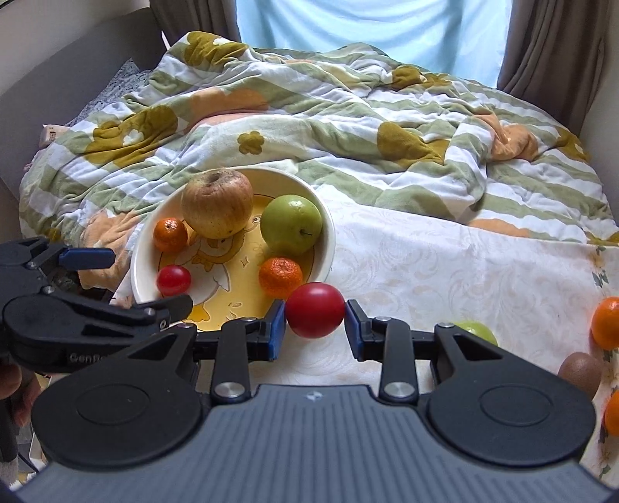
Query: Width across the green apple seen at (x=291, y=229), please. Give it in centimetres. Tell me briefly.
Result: About 5.4 centimeters.
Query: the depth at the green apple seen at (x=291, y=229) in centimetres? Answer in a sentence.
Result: I'd estimate 23.7 centimeters.
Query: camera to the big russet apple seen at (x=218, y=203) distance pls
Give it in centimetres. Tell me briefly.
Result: Looks like 23.6 centimeters.
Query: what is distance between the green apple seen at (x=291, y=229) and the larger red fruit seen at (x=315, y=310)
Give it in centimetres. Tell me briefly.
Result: Just about 11.2 centimeters.
